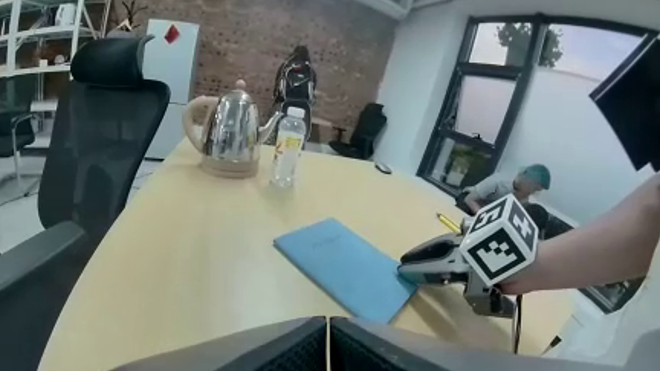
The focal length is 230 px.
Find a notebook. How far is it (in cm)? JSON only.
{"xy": [339, 260], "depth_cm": 36.5}
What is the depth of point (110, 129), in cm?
49.0
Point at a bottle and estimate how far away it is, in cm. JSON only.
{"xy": [292, 127], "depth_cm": 52.9}
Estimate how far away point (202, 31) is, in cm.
212.4
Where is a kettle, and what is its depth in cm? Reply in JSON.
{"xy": [231, 136], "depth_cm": 53.7}
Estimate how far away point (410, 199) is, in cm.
77.6
